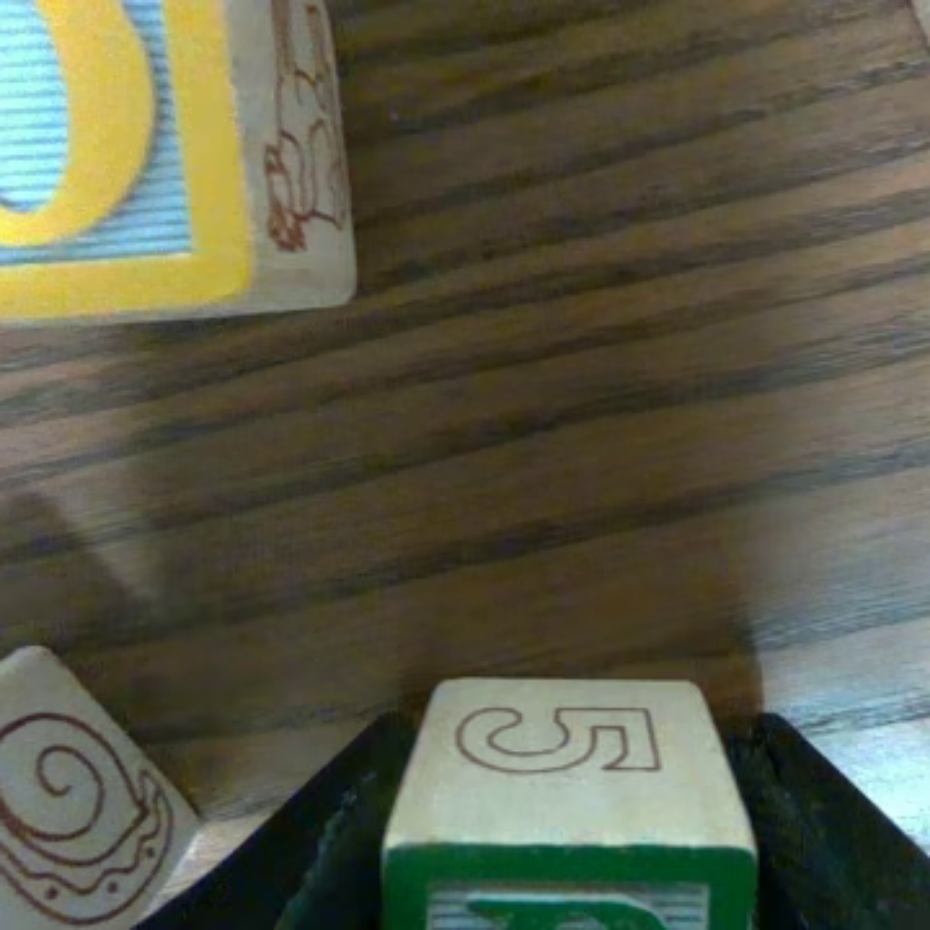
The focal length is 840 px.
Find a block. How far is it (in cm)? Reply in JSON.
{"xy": [567, 827], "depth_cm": 6.8}
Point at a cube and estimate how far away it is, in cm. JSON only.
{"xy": [3, 822], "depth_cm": 7.5}
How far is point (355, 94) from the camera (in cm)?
8.4
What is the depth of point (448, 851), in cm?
6.6
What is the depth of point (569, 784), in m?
0.074
